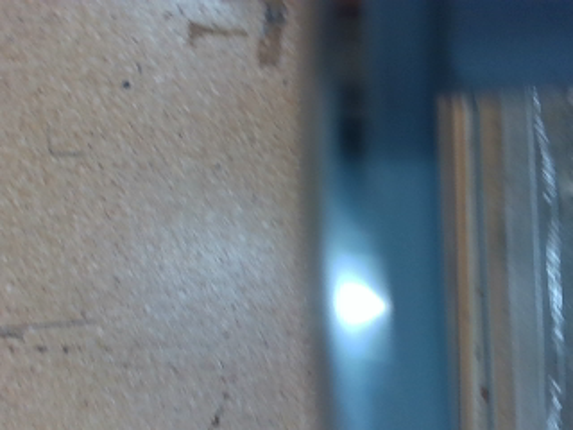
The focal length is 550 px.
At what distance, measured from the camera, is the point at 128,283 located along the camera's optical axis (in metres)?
0.28

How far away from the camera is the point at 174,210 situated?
0.28 m

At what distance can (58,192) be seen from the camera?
0.909 ft

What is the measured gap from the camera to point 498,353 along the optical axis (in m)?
0.21

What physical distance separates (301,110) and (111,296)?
0.14 m

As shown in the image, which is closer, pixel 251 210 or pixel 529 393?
pixel 529 393

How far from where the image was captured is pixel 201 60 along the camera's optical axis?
0.904 feet

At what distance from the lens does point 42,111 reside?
0.27 m

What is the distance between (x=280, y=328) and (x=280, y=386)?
0.03m

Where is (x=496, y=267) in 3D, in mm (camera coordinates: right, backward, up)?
(79, -215, -21)

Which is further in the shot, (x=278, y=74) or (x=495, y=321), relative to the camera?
(x=278, y=74)

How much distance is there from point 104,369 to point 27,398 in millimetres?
42

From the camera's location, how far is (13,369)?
11.16 inches

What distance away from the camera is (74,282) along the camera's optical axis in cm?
28.1

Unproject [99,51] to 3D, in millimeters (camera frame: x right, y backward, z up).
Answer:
(-97, -273, 80)

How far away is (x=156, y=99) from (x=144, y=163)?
33 millimetres

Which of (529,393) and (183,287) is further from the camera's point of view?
(183,287)

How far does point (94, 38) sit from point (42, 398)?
0.607 ft

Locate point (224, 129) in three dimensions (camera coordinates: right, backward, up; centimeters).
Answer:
(-3.6, -27.9, 4.2)

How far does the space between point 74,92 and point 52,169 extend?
0.131ft

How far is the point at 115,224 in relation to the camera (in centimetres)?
28.0
